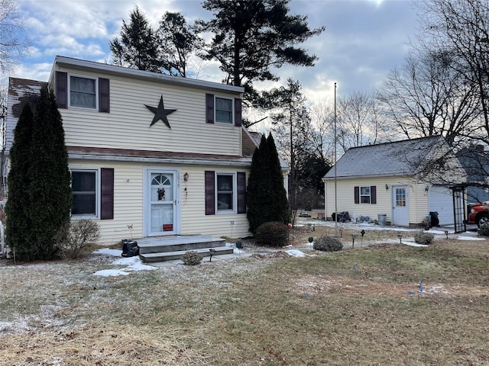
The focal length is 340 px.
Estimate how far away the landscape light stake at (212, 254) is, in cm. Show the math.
Edges: (210, 247), (211, 262)
Physical size ≈ 36.2 cm
Size in the image = √((211 − 210)² + (262 − 247)²) = 15 px
Distance = focal length × physical size / size in the image = 340 × 36.2 / 15 = 820.5 cm
